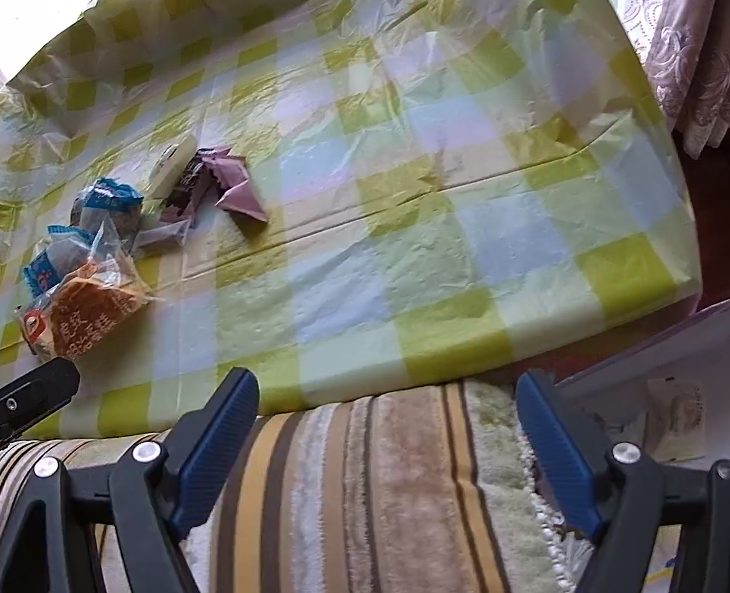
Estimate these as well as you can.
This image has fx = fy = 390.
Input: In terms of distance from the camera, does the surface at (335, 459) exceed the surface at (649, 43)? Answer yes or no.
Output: no
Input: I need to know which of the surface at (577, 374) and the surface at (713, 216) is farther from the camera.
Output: the surface at (713, 216)
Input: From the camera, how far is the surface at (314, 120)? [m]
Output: about 0.322 m
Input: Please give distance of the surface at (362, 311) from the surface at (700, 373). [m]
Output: about 0.317 m
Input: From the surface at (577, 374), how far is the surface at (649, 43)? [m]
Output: about 1.150 m
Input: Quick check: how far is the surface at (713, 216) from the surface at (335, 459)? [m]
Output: about 1.291 m
